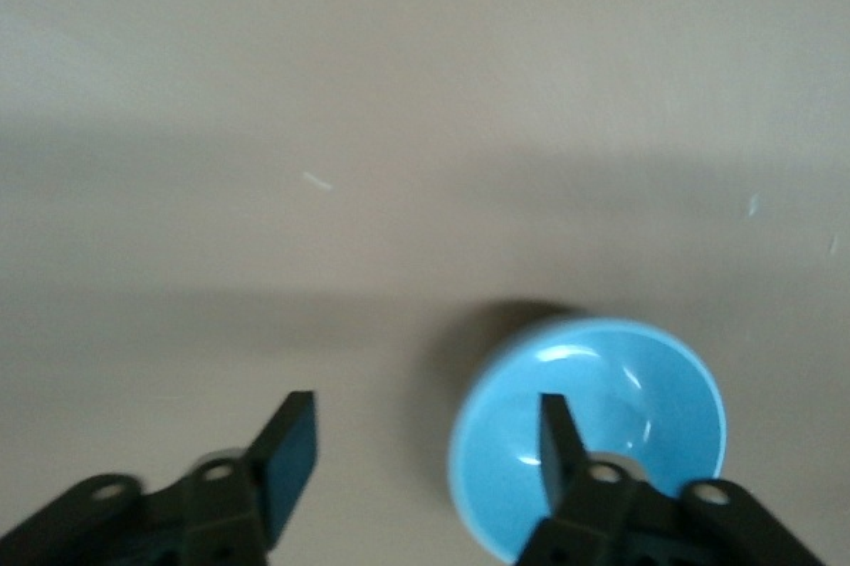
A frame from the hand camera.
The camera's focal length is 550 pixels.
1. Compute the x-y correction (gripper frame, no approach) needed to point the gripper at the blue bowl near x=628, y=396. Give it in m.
Right: 0.103 meters, then down: 0.041 meters.
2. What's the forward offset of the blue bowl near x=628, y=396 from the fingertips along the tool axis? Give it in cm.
13.6 centimeters.
